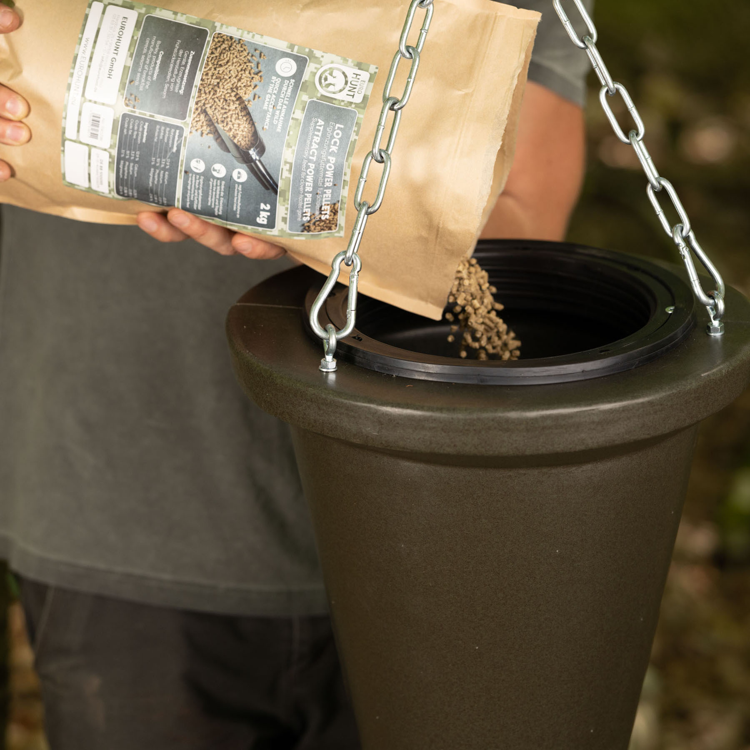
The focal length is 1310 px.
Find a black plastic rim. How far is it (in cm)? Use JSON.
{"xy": [527, 300], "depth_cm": 91.3}
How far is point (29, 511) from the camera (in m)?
1.12
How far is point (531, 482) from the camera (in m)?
0.74
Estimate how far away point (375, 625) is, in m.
0.81
